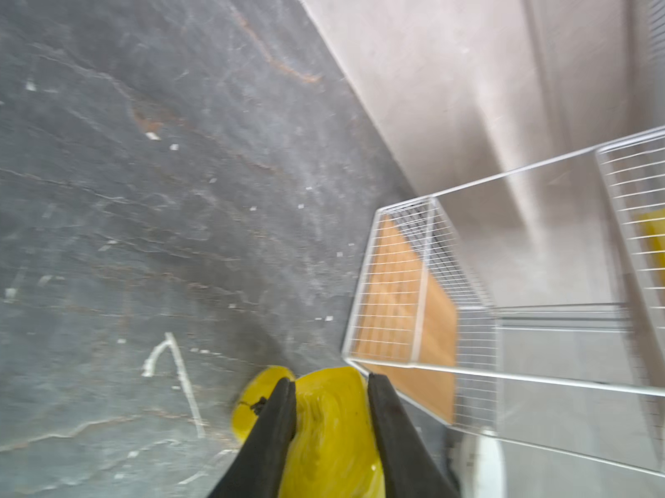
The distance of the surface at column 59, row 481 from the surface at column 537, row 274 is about 31.0 inches.
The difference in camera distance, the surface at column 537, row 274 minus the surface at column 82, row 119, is 18.8 inches.
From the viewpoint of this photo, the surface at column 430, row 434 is 17.2 inches away.
